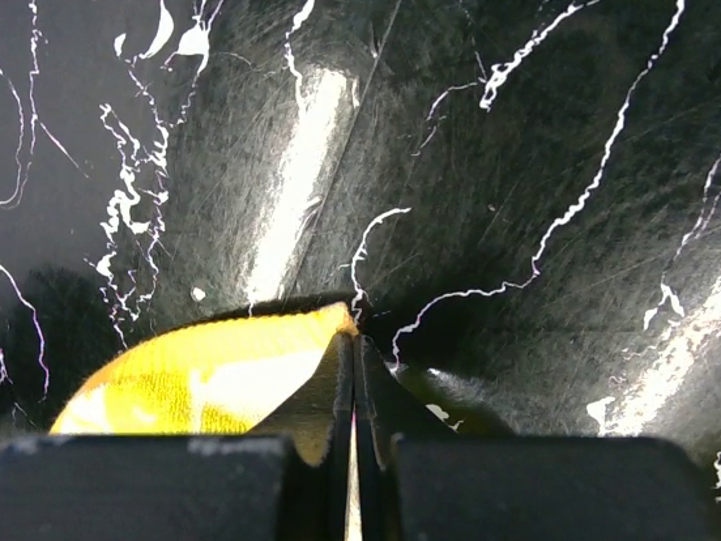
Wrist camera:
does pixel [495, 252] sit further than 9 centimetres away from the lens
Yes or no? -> yes
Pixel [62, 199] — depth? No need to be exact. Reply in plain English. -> Its depth is about 17 centimetres.
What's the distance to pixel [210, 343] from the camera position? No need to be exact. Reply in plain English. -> I'd estimate 16 centimetres.
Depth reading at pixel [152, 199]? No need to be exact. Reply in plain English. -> That's 16 centimetres.
